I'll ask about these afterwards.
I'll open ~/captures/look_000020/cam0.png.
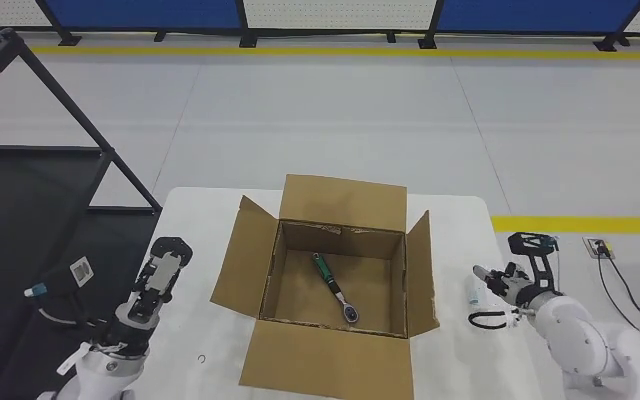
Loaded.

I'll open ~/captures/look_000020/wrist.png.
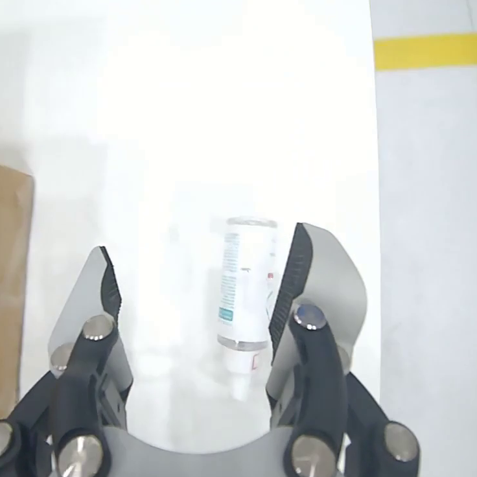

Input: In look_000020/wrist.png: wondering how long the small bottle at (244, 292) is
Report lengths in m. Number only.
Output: 0.116
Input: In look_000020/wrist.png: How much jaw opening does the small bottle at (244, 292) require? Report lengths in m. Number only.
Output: 0.036
